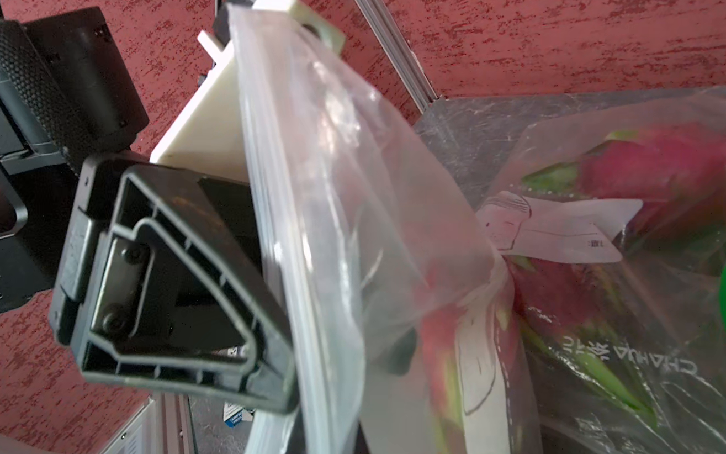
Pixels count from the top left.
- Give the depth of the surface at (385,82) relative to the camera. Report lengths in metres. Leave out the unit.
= 0.789
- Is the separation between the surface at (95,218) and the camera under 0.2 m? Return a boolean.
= true
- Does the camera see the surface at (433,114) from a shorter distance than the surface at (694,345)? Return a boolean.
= false
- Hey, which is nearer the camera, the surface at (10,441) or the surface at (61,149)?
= surface at (61,149)
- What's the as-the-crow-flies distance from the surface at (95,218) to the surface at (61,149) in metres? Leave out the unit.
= 0.071
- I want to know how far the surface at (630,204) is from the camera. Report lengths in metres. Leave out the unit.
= 0.301
